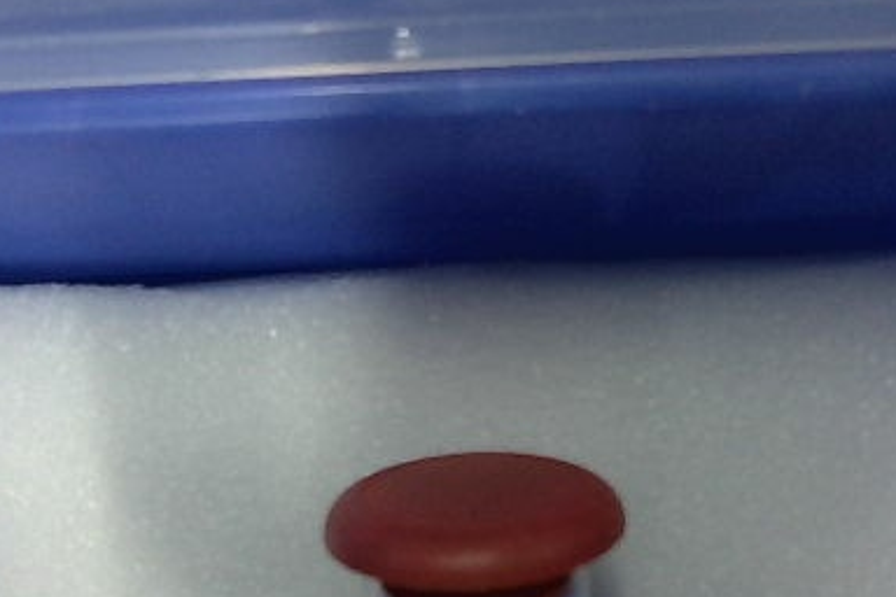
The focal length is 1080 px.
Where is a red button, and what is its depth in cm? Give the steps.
Pixel: (474, 530)
Opposite edges: (327, 532), (619, 532)
Apparent span = 619 - 327 = 292 px
True span ≈ 3.8 cm
Distance = focal length * true span / apparent span = 1080 * 3.8 / 292 = 14.1 cm
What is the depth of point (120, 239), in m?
0.16
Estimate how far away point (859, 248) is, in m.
0.16
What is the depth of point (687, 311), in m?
0.16
